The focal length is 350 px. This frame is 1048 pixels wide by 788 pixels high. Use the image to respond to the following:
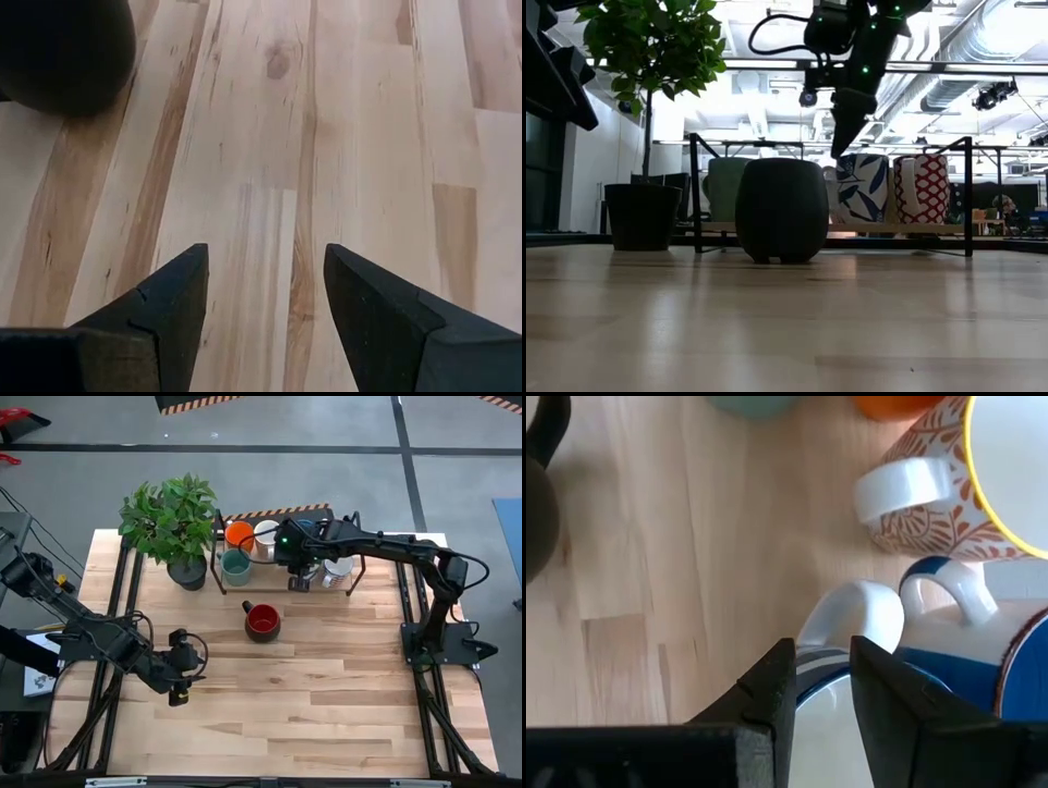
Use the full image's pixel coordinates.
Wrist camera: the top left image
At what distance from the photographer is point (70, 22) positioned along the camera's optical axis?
0.186 metres

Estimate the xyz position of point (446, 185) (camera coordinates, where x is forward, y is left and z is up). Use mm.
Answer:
(257, -131, 7)

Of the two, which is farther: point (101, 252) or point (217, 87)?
point (217, 87)

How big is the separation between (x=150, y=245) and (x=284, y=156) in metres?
0.111

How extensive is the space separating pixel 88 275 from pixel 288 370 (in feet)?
0.438

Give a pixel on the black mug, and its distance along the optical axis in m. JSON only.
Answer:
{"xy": [30, 49], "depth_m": 0.185}

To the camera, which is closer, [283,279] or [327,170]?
[283,279]

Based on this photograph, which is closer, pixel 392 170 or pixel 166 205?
pixel 166 205

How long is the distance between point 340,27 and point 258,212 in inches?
7.27

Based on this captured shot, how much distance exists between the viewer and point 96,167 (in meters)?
0.240

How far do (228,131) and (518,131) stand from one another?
222mm

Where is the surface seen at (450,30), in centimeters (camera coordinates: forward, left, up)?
(31.6, -16.5, 14.3)

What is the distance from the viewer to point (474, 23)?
32.2 centimetres

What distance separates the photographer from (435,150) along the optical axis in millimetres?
267

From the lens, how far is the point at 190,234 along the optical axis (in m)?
0.228

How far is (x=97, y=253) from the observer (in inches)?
8.56

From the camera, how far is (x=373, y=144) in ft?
0.870

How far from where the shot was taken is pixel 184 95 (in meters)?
0.269
